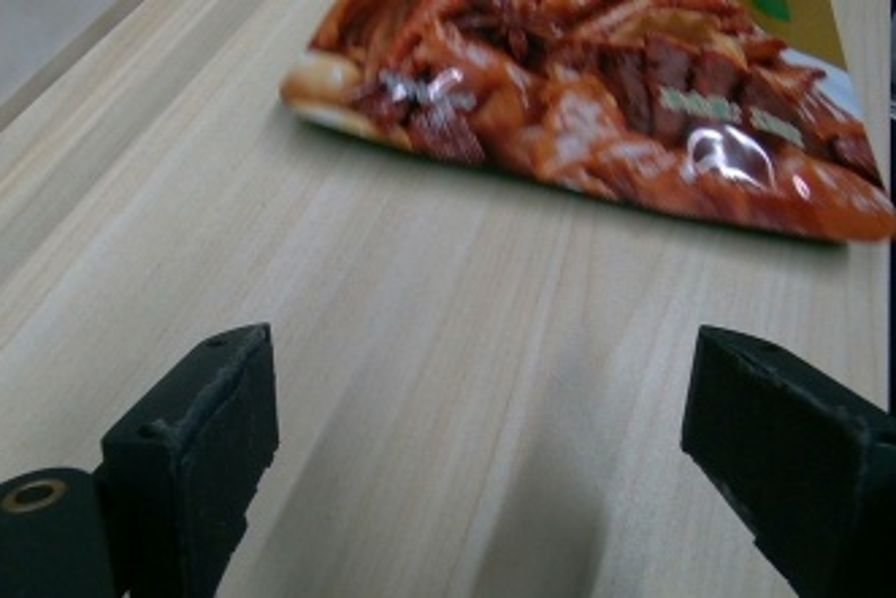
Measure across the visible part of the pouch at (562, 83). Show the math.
Real span ≈ 15.7 cm
Opposite edges: (313, 41), (868, 135)
Span in pixels = √((868 − 313)² + (135 − 41)²) = 563 px
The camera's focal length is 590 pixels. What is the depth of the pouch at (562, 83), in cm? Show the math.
Distance from the camera = focal length × real span / span in pixels = 590 × 15.7 / 563 = 16.5 cm
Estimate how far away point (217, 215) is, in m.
0.143
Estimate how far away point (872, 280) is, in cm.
15.5
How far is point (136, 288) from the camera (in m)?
0.132
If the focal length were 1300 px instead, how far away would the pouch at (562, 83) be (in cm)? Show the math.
Distance from the camera = focal length × real span / span in pixels = 1300 × 15.7 / 563 = 36.3 cm
